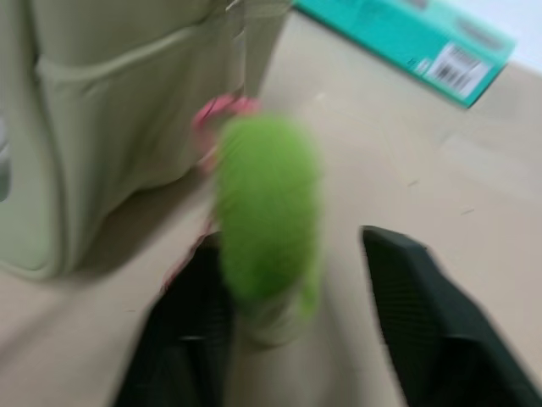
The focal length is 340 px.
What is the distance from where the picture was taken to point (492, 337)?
0.208ft

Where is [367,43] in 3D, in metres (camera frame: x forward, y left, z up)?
(0.342, -0.100, 0.163)

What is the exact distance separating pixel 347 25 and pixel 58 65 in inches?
13.20

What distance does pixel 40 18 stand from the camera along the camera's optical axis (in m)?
0.067

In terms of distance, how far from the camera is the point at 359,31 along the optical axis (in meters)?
0.341

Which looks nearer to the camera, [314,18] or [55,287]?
[55,287]

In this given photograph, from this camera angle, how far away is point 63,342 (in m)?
0.095

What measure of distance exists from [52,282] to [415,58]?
0.346 metres

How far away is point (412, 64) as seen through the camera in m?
0.329

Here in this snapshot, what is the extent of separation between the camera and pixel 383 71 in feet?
1.058

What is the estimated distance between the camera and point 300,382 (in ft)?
0.339

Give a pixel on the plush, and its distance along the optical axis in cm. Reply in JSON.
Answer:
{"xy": [267, 203], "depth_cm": 6.0}

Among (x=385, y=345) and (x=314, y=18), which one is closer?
(x=385, y=345)

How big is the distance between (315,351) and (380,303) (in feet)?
0.115

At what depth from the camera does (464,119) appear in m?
0.300

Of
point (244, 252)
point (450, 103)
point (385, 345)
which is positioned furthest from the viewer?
point (450, 103)

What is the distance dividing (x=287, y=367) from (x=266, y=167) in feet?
0.243

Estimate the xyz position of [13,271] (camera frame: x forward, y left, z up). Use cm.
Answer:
(10.4, 8.0, -2.2)
